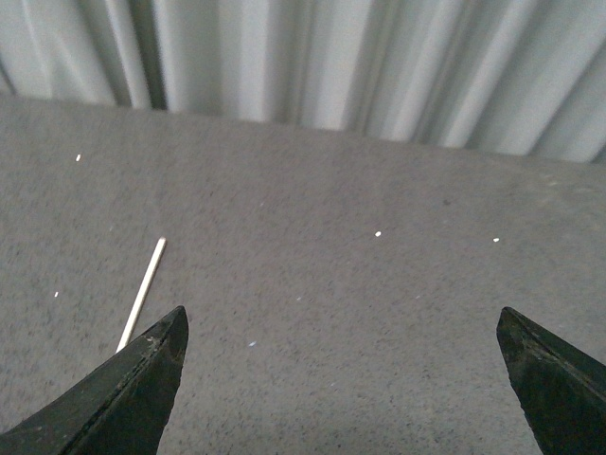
Which is further into the scene, pixel column 183, row 184 or pixel column 87, row 368? Format: JSON Answer: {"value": "pixel column 183, row 184"}
How far does the camera sit from pixel column 347, row 86, in millimetres? Format: JSON Answer: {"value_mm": 589}
How far away from the viewer does pixel column 257, row 434 sit, in millimetres? Format: JSON Answer: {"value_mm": 295}
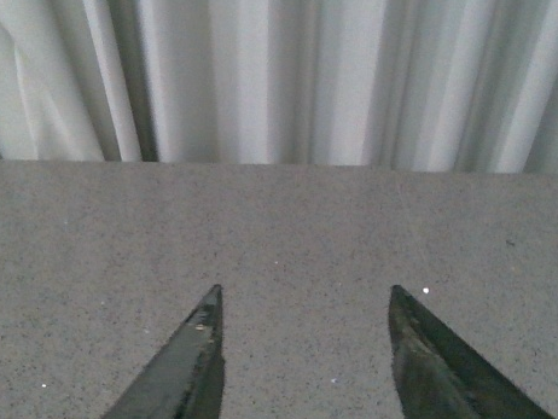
How far does the camera sit from pixel column 434, row 251, in millimetres? Format: JSON Answer: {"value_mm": 529}
How far away from the viewer does pixel column 381, row 197 sit, in millimetres? Format: JSON Answer: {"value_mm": 614}
